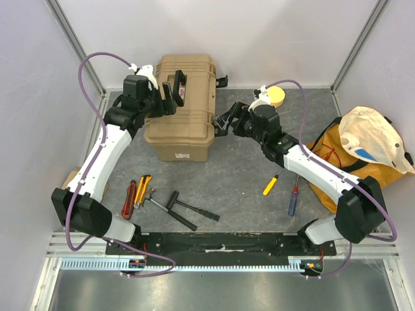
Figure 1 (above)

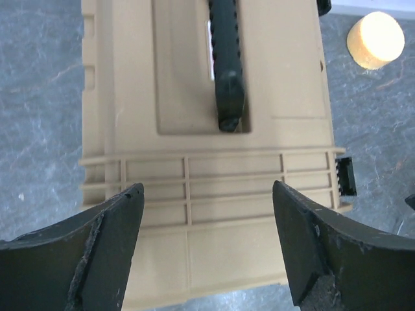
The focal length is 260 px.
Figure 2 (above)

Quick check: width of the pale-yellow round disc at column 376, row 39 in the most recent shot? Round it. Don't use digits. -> Eleven centimetres
